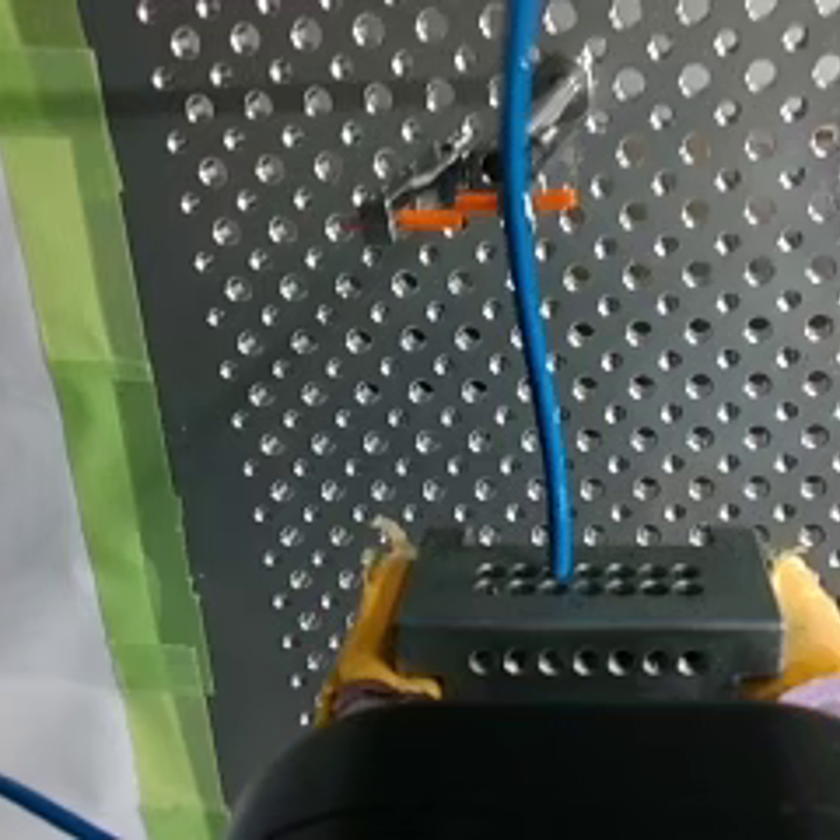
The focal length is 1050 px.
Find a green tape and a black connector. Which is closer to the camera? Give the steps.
Green tape: pixel (89, 435), depth: about 40.3 cm
Black connector: pixel (589, 614), depth: about 11.2 cm
Depths: 11.2 < 40.3
Closer: black connector
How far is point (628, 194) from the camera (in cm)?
34.0
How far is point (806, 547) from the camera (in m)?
0.39
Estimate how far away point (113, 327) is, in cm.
38.2
